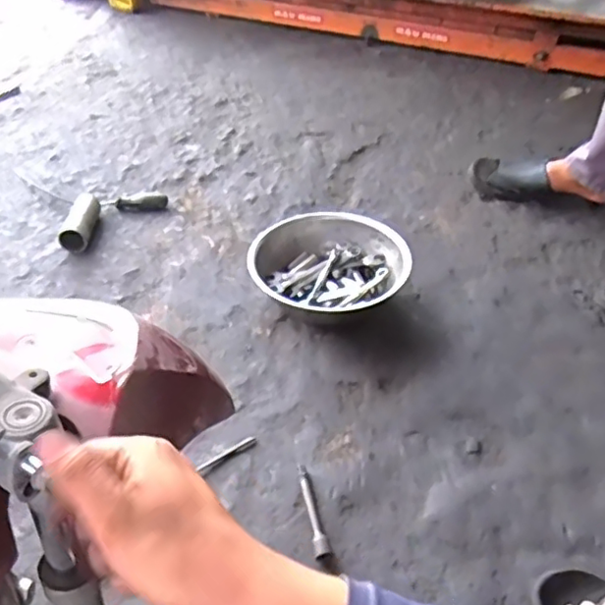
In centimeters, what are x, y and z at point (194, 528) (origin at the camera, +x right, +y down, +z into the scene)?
(-5.1, 10.7, 27.7)

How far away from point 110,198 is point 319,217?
46.8 centimetres

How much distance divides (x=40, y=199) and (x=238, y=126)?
0.516 m

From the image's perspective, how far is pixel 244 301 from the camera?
1.061 meters

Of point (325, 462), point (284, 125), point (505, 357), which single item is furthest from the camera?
point (284, 125)

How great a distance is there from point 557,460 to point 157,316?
0.657m

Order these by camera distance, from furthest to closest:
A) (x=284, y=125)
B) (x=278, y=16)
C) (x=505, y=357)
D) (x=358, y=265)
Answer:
(x=278, y=16) → (x=284, y=125) → (x=358, y=265) → (x=505, y=357)

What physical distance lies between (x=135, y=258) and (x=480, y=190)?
73.4cm

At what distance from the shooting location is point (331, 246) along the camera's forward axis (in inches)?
43.56

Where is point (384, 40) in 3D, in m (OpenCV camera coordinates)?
(0.241, -0.776, 1.871)

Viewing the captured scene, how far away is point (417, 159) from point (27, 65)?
1.144m

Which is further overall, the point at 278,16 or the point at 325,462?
the point at 278,16

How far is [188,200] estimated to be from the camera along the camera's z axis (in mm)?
1283

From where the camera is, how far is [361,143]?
1462 millimetres

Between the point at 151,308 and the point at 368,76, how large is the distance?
3.322 ft

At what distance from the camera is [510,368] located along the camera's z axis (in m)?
0.953

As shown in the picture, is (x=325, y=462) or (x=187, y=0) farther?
(x=187, y=0)

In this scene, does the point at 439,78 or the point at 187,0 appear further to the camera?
the point at 187,0

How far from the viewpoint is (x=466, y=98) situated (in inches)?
64.90

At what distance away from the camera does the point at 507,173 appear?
132.2 cm

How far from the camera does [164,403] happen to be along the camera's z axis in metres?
0.488

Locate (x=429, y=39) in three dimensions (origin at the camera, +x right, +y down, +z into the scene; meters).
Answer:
(0.367, -0.762, 1.839)

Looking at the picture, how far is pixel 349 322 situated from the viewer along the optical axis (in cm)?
102.6
